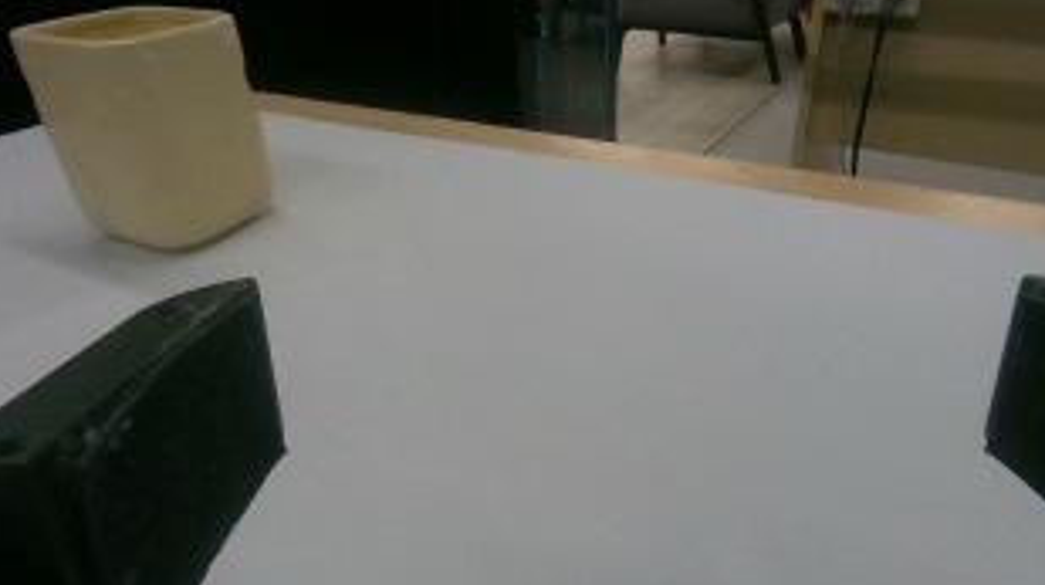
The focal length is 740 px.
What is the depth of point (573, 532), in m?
0.23
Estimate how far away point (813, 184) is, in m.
0.51
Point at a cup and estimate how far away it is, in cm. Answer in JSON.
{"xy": [147, 103], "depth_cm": 35.2}
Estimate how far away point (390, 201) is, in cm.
45.7
